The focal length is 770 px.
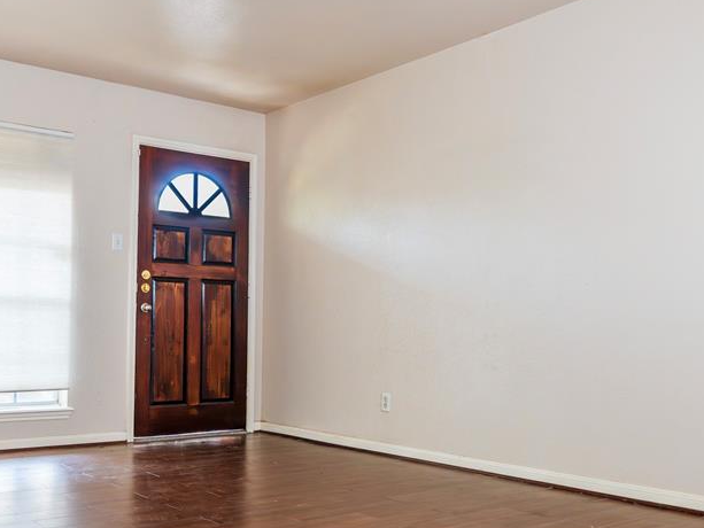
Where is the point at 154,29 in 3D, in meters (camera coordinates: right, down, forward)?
(-1.12, -1.33, 4.34)

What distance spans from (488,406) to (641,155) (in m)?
1.55

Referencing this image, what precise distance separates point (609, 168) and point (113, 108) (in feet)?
10.7

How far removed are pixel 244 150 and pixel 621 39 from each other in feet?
9.81

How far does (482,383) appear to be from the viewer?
4449 millimetres

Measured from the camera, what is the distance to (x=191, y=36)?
14.6 feet

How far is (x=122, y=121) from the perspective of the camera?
536 cm

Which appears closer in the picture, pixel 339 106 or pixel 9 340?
pixel 9 340

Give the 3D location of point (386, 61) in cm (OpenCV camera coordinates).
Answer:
(21, -128, 502)

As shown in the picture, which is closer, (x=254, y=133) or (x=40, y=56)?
(x=40, y=56)

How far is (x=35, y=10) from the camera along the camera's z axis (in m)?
4.05

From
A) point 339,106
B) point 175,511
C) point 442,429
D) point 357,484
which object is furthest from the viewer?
point 339,106

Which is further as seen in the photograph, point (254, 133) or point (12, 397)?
point (254, 133)

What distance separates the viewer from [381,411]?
5.06 meters

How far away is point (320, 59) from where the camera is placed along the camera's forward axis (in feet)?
16.1

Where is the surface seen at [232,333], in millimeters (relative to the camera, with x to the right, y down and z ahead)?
(-923, 536, 5856)

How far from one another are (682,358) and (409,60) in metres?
2.48

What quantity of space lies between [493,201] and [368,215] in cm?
104

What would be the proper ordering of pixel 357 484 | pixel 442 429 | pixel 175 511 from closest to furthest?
pixel 175 511 → pixel 357 484 → pixel 442 429

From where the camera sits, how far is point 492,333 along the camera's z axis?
4430 millimetres

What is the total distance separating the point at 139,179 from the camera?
5.41 metres

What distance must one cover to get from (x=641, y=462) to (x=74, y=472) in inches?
113

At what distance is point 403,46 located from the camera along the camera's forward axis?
4754 mm
